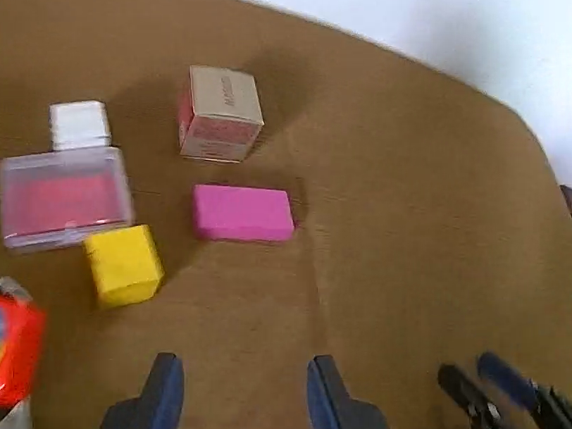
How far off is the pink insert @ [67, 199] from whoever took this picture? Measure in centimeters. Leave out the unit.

23.2

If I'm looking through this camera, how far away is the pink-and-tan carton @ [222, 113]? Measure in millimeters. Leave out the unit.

270

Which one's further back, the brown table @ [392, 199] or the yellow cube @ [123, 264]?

brown table

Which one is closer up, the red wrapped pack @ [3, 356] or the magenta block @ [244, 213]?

red wrapped pack

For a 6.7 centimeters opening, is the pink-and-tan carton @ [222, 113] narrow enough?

yes

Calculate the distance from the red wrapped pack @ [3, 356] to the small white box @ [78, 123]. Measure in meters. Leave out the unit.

0.154

